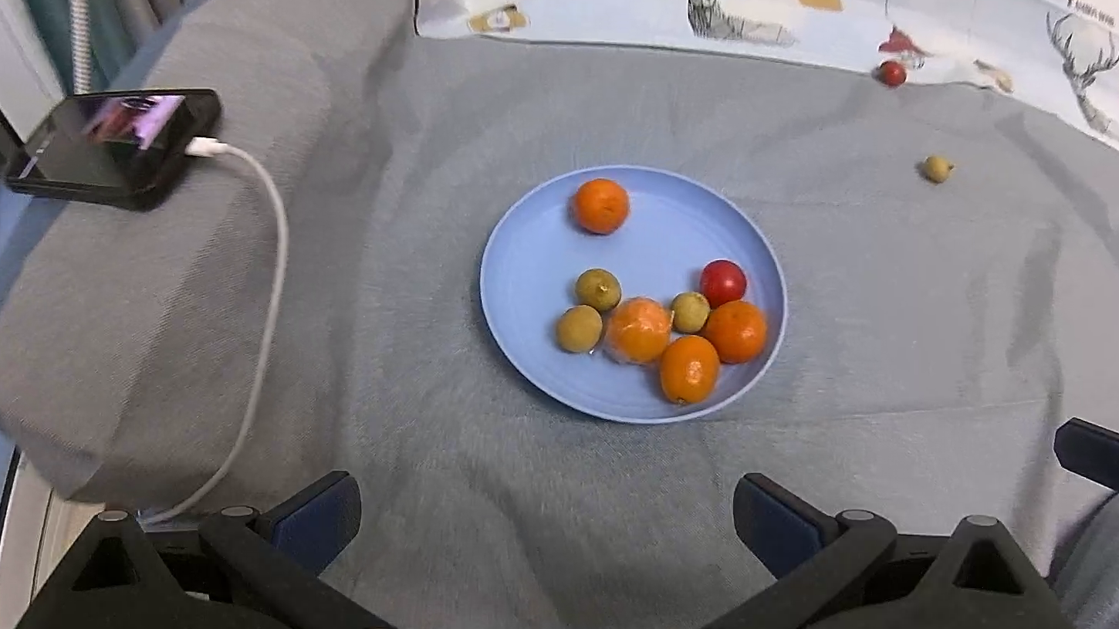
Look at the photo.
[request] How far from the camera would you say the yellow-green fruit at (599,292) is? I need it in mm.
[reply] About 348mm.
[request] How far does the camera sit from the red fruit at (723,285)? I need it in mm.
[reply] About 353mm.
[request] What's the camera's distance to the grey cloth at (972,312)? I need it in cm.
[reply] About 36.1cm.
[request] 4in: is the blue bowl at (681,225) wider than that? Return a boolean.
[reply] True
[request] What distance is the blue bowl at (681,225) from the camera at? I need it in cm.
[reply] About 39.4cm.
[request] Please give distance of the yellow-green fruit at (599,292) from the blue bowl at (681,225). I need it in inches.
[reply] About 3.7in.
